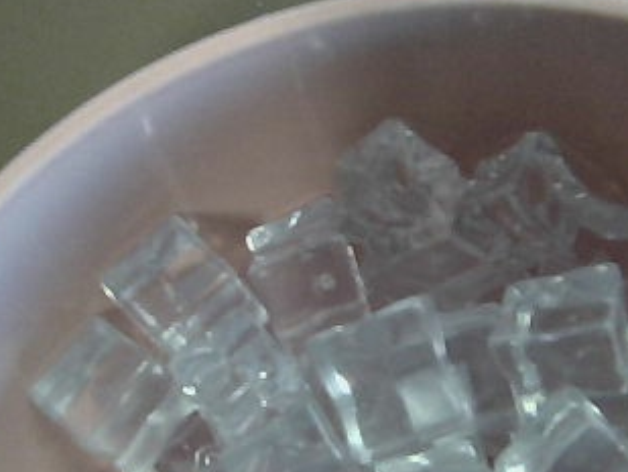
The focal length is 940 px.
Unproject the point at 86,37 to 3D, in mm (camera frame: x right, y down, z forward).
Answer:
(-58, -50, 240)

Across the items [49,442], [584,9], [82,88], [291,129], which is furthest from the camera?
[82,88]

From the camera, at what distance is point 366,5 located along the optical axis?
13.6cm

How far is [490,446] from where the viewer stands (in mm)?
174

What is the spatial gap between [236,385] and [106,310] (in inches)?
1.22

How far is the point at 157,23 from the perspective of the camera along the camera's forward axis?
0.240 m

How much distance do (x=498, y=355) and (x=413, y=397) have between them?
0.018 metres

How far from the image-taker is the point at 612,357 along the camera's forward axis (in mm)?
175

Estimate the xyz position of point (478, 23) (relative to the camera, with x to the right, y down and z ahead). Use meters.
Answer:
(0.024, -0.031, 0.141)

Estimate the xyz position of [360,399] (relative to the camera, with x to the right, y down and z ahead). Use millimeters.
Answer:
(9, 30, 171)

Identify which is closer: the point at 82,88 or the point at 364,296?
the point at 364,296

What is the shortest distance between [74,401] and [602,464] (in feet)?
0.335

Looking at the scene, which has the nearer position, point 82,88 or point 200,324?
point 200,324

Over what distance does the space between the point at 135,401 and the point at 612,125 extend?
0.342 feet

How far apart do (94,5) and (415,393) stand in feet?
0.436

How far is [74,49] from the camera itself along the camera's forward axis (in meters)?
0.240

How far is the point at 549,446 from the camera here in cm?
16.9

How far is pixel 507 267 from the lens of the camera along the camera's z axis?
18.0 centimetres

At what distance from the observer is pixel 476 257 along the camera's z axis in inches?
7.12

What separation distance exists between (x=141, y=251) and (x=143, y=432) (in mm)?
37

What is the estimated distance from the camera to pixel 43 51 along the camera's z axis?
241mm

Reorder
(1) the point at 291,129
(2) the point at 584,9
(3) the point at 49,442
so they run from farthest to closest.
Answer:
1. (3) the point at 49,442
2. (1) the point at 291,129
3. (2) the point at 584,9
